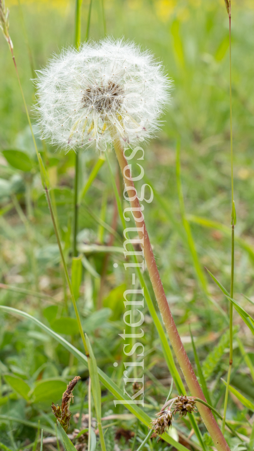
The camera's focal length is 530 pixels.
Q1. Depth of the dandelion seed at <101, 95> from the viewer? Answer in a sentence.
A1. The camera is separated from the dandelion seed at <101, 95> by 17.1 cm.

Q2. the depth at the green leaf at <94, 381>? Answer in a sentence.
A2. By my estimate, the green leaf at <94, 381> is 16.5 cm from the camera.

Q3. Before the grasp: does the dandelion seed at <101, 95> fit within a 12 cm grip aperture?
A3. Yes

